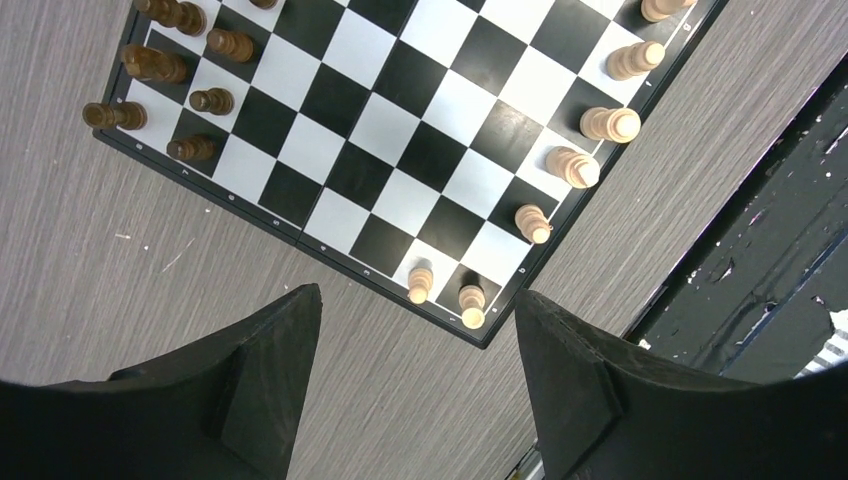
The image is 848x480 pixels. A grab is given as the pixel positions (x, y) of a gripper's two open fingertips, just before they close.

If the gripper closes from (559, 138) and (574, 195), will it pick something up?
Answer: Yes

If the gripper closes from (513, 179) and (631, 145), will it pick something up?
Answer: No

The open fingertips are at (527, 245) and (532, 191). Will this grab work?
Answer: Yes

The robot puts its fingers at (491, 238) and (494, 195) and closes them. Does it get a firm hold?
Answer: No

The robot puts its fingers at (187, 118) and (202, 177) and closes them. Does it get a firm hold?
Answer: Yes

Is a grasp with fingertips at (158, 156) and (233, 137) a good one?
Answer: Yes

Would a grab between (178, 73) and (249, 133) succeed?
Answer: No

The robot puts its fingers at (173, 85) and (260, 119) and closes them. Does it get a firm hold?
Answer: No

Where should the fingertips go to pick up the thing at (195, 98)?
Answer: [[208, 129], [226, 73]]

